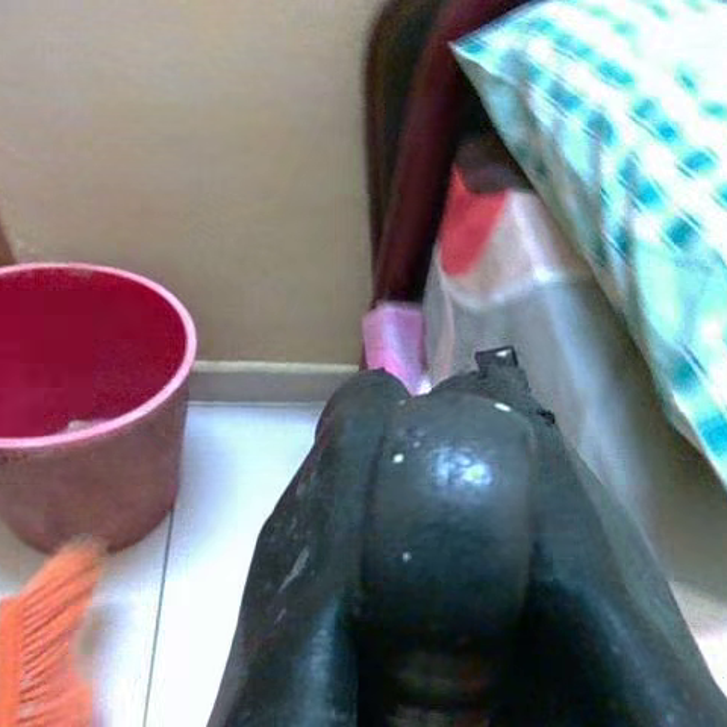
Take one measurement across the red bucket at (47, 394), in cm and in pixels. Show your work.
Actual span: about 33.9 cm
Endpoints: (47, 264), (47, 550)
Apparent span = 550 - 264 = 286 px
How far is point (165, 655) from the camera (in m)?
0.713
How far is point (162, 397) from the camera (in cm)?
64.1
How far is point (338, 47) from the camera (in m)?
0.612
